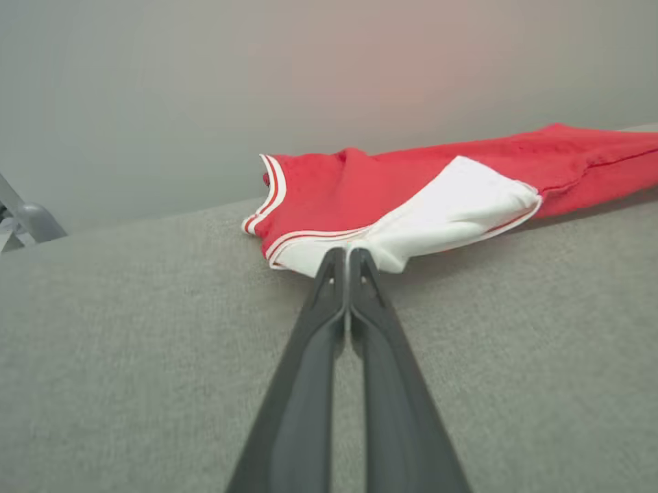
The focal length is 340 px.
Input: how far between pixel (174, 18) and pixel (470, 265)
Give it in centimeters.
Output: 40.1
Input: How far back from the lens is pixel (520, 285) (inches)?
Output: 8.0
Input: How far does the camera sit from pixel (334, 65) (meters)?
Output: 0.419
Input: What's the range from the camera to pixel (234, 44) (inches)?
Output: 15.2
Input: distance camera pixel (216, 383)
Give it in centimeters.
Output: 17.1
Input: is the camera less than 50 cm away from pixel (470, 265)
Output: yes
